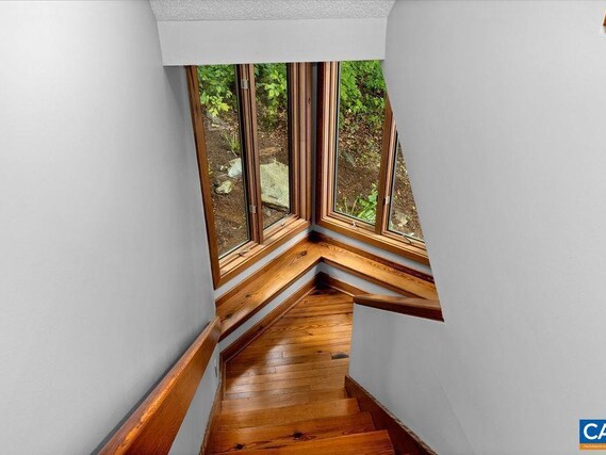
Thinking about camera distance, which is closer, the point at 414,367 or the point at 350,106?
the point at 414,367

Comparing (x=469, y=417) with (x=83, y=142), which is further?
(x=469, y=417)

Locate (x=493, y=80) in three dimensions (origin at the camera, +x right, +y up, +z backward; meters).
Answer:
(0.40, 0.31, -1.05)

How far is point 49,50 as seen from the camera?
92cm

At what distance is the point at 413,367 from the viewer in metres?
1.99

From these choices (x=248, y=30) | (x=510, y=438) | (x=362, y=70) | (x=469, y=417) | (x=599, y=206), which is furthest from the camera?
(x=362, y=70)

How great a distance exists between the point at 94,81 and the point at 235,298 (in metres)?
2.60

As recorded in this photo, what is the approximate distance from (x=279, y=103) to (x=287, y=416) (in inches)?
80.5

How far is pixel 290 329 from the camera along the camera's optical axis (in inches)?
153

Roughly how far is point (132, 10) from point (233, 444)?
1833 mm

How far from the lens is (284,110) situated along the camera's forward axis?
11.8ft

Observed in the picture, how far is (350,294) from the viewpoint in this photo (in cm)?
416

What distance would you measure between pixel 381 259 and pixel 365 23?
237 centimetres

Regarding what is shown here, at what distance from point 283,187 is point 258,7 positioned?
7.29 ft

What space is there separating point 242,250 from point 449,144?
2.51 meters

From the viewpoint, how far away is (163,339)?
1.70m

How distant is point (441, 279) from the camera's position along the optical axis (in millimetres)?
1554

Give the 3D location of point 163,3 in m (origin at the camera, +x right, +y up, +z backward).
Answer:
(-0.45, 0.73, -1.65)

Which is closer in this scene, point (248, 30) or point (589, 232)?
point (589, 232)

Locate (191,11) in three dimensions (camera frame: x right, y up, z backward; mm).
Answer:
(-377, 730, -1708)

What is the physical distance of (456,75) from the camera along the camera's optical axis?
123 cm

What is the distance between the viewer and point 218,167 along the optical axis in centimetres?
321

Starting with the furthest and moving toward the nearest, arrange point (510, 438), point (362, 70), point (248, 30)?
point (362, 70), point (248, 30), point (510, 438)
